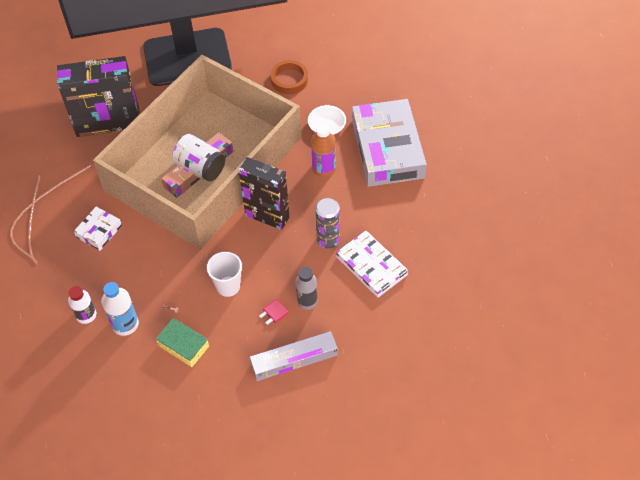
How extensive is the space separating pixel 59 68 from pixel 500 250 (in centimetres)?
111.8

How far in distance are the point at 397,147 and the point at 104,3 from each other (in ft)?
2.60

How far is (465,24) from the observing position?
2583mm

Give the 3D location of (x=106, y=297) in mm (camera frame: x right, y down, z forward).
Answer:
(-444, 120, 1987)

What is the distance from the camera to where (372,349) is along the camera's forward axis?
2056 mm

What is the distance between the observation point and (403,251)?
2.19 metres

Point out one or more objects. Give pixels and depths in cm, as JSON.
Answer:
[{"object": "box", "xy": [97, 228], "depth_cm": 220.8}]

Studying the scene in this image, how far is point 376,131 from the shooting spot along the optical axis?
91.08 inches

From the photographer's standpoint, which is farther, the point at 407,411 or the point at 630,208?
the point at 630,208

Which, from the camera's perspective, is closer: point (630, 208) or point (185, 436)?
point (185, 436)

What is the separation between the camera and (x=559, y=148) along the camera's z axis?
7.693ft

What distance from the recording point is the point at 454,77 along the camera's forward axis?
2479mm

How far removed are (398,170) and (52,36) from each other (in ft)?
3.42

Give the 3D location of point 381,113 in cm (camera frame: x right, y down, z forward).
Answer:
(15.1, -31.0, 234.4)

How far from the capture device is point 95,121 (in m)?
2.36

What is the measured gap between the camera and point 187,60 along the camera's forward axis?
2517 mm

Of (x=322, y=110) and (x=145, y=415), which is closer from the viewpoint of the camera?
(x=145, y=415)

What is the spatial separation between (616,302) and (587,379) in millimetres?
206
